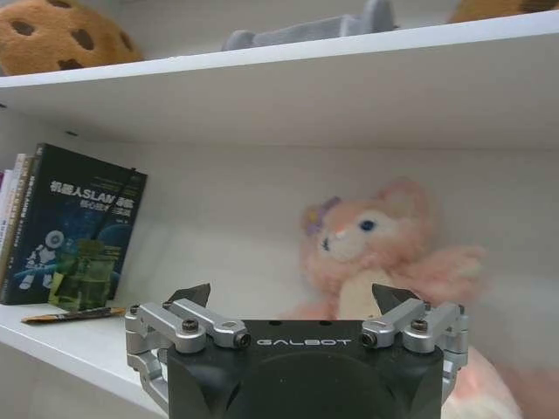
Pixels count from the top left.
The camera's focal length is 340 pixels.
Prompt: Going by depth from the camera, is the point at <104, 393> the nearer one relative to the point at <49, 333>?
Response: No.

Prompt: Going by depth from the camera, is the point at <230, 127> the nearer one relative to the point at <500, 218>?
Response: No.

Prompt: Going by depth from the camera, is the point at <189, 273> the nearer one relative to the point at <210, 71>?
Response: No.

Prompt: I want to know how far the point at <101, 167> is from the camera. (Unit: centimeters) No need to be exact. Leave out the unit.
Response: 62

Prompt: The point at <101, 167> is how far from the point at <210, 71> (centimeters)? No need to be exact. Leave out the unit.
Response: 36

Prompt: Please estimate how far the point at <49, 333> lies from the point at <104, 393>. (Unit: centimeters) No need to be exact. Leave out the unit.
Response: 30

